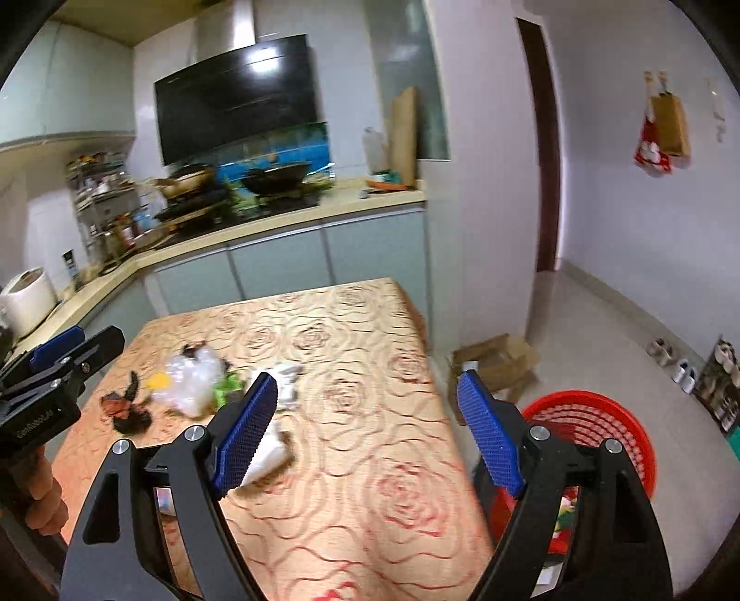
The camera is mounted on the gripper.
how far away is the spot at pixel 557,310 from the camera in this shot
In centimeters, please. Around 147.8cm
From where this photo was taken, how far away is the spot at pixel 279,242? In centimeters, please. Around 96.5cm
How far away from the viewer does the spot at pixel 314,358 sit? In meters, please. Around 0.405m
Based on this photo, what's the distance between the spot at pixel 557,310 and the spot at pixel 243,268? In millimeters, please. Around 1711mm
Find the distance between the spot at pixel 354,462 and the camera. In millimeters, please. Around 251mm
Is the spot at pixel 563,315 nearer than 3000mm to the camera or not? Yes
